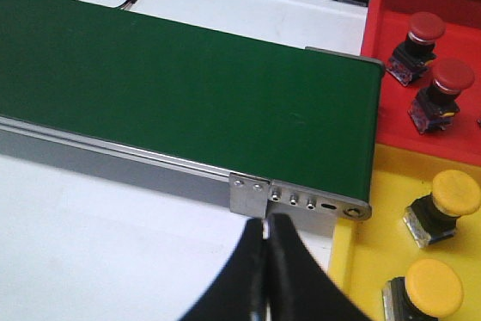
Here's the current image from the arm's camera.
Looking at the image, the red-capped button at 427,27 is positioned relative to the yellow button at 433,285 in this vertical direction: up.
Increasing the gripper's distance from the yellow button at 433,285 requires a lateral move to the left.
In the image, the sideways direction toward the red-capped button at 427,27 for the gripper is right.
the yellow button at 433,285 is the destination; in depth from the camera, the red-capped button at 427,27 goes closer
